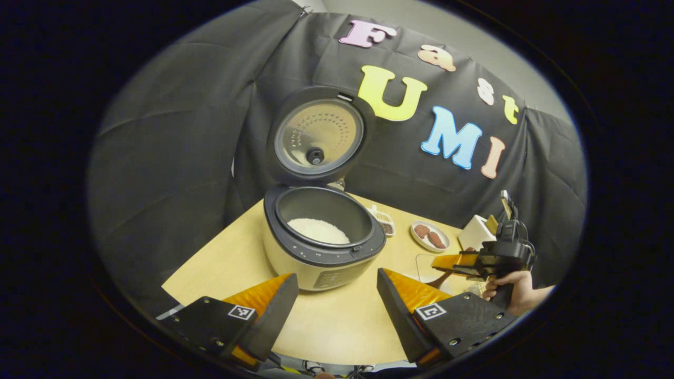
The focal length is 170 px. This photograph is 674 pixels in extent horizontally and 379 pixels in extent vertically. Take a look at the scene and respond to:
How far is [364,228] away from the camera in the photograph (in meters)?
0.374

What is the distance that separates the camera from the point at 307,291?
0.996 ft

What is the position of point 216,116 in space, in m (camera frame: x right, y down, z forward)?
(-0.522, -0.378, 0.499)

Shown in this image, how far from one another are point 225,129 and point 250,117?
160 mm

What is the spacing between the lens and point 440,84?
23.49 inches

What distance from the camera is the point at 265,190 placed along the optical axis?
87.5 centimetres

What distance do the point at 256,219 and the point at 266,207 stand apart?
0.655 feet

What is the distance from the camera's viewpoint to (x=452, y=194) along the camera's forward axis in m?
0.871

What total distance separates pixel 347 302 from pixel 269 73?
106.7cm

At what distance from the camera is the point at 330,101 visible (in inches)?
11.09

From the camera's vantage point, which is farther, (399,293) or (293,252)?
(293,252)

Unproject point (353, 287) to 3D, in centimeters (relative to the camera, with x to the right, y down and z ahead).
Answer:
(3.4, 25.2, 34.5)

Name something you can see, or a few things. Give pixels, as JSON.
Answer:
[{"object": "cooker", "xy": [324, 239]}]

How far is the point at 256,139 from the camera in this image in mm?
740

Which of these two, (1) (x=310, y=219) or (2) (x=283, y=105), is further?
(1) (x=310, y=219)

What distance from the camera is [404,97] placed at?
652mm

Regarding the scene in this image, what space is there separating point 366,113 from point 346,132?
7.0 cm
